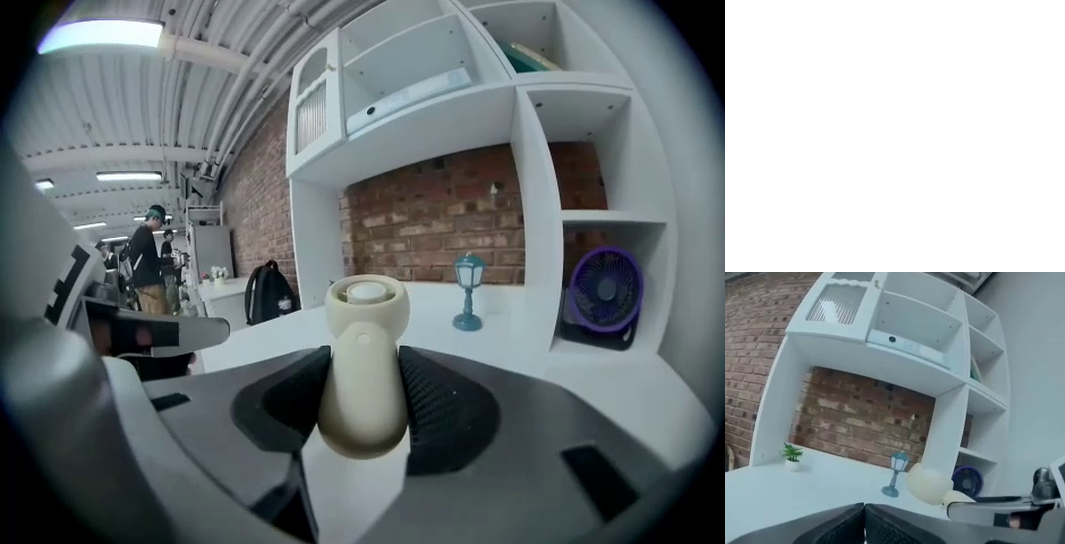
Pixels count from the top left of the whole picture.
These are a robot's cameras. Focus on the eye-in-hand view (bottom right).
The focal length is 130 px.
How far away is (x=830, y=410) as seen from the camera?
2.185 ft

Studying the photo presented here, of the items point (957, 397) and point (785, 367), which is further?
point (957, 397)

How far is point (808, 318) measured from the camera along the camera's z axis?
1.340 feet

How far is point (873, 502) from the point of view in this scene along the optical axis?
37.5 cm

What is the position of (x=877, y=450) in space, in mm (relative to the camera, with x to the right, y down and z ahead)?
(-92, 229, 702)

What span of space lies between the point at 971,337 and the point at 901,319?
0.371 meters

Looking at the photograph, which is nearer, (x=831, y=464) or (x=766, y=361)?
(x=831, y=464)

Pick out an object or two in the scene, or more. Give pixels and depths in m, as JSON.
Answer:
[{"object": "potted plant", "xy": [792, 454], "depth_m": 0.388}]

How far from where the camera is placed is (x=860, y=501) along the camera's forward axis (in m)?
0.354

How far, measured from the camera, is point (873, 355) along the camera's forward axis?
497 millimetres

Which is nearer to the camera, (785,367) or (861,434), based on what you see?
(785,367)

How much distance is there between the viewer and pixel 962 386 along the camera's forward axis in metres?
0.553

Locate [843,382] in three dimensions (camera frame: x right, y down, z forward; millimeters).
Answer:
(-279, -148, 714)

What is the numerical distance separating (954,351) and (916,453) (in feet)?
1.869

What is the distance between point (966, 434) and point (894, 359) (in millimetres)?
615

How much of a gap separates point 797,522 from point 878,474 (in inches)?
23.81

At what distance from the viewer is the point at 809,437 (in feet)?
1.997

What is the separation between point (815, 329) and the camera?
0.398 m
